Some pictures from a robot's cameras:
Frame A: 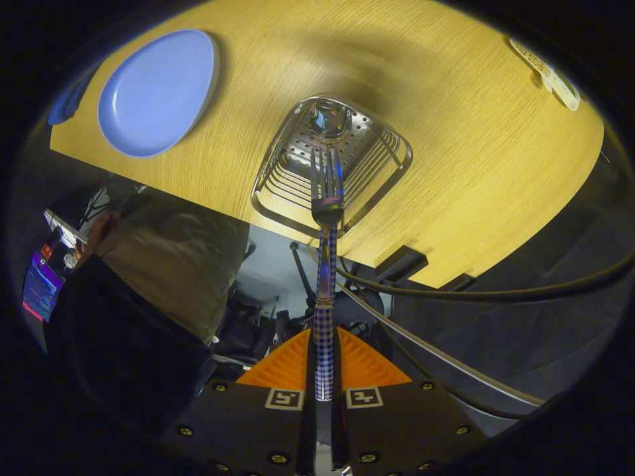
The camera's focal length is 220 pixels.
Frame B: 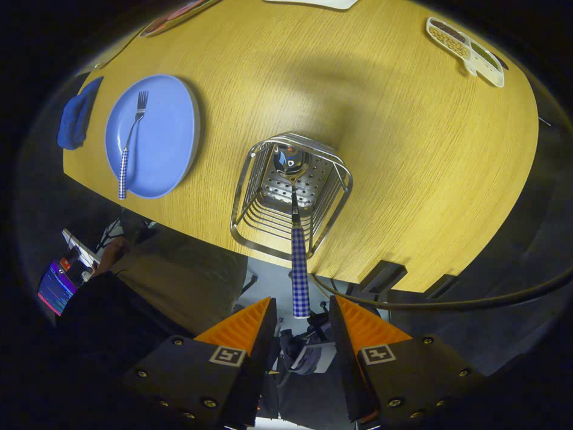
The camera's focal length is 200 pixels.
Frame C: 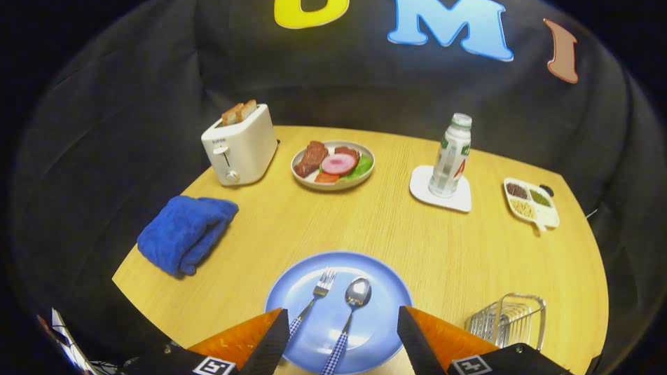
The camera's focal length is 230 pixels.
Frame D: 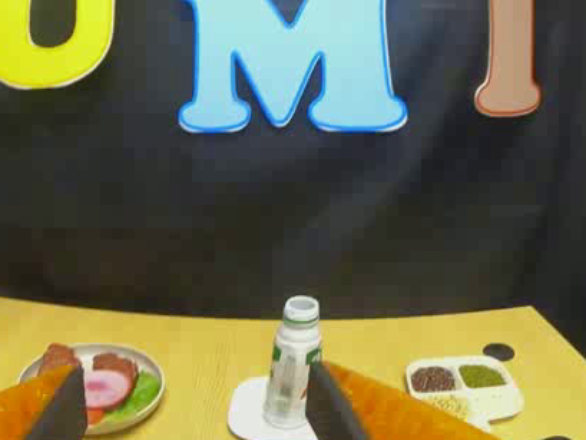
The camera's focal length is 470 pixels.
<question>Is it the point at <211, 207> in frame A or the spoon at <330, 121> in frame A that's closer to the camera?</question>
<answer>The spoon at <330, 121> in frame A.</answer>
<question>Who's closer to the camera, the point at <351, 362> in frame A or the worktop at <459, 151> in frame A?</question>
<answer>The point at <351, 362> in frame A.</answer>
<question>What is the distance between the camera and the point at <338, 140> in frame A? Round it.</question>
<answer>18 cm.</answer>
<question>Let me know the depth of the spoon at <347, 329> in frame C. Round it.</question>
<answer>24 cm.</answer>
